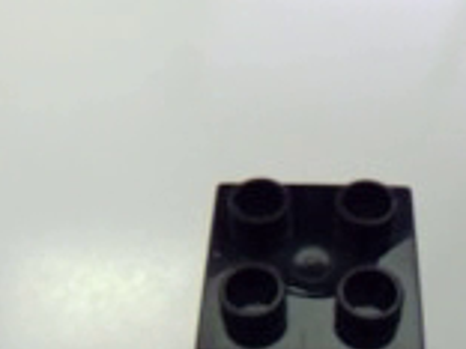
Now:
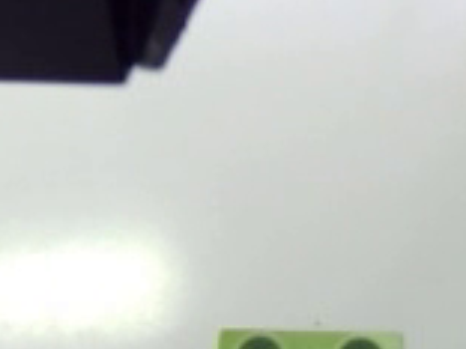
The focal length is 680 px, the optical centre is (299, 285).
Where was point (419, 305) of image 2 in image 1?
[453, 259]
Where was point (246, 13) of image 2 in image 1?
[308, 17]
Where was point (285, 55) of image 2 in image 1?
[341, 53]
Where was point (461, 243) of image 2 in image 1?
out of view
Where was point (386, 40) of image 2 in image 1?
[431, 49]
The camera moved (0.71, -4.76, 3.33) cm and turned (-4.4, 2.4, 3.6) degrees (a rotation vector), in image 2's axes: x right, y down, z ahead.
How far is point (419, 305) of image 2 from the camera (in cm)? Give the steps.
In image 1: (453, 259)
Lens distortion: small
With the camera's turn undone = (453, 259) rotated by (4.4, -2.4, -3.6) degrees = (421, 198)
Disparity in y = 198 - 305 = -107 px
Pixels from centre = 198 - 285 = -87 px
Depth = (focal length * move down - pixels from centre * move ahead) / disparity = (680 * (-4.76) - (-87) * 3.33) / (-107) = (-3236.8 - (-289.71)) / (-107) = -2947.09 / (-107) = 27.5 cm
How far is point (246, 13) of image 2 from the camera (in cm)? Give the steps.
In image 1: (308, 17)
Lens distortion: too large to triangulate
Depth: about 36.2 cm
